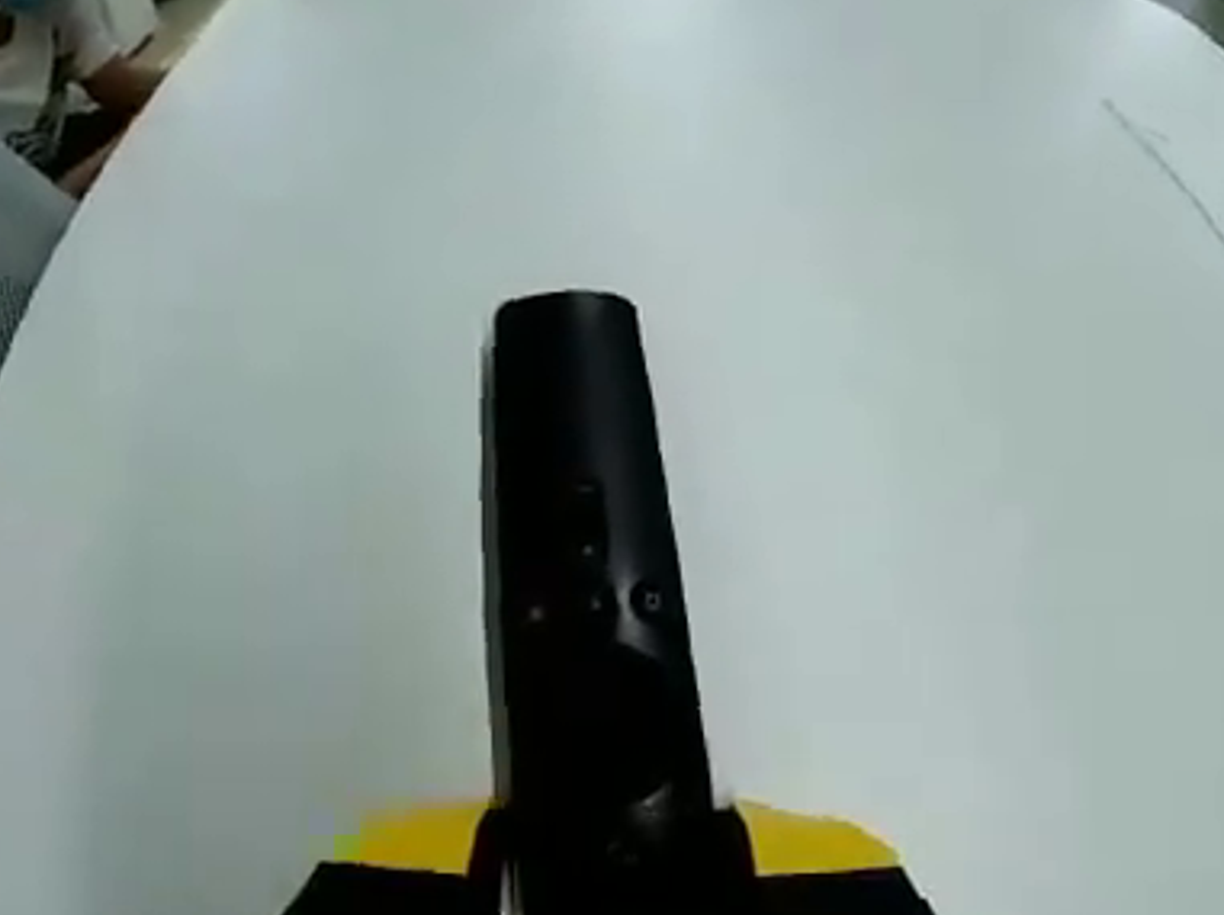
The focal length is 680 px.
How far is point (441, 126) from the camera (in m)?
0.24
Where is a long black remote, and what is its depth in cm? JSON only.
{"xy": [605, 772], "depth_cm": 11.8}
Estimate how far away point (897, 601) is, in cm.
14.7
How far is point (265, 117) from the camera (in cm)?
25.7
